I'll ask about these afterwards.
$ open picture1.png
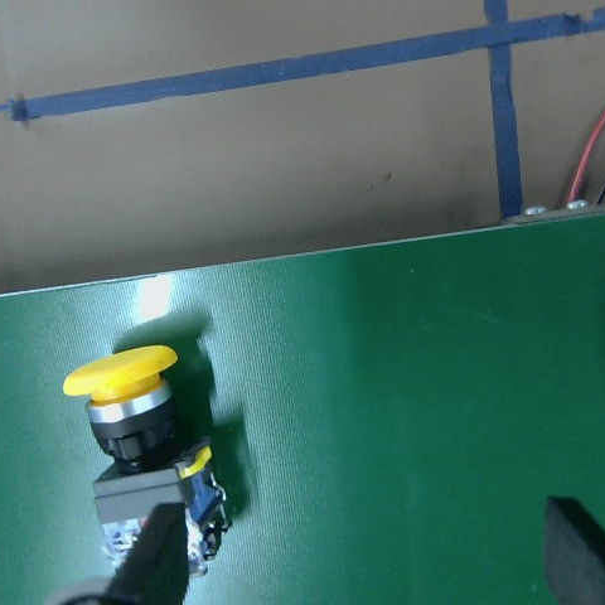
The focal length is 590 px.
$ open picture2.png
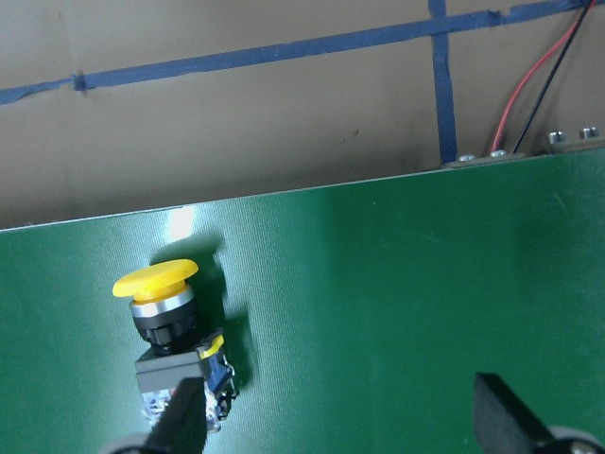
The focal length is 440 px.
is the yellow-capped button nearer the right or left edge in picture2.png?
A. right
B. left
B.
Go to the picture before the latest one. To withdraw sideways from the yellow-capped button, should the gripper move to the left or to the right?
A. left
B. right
B.
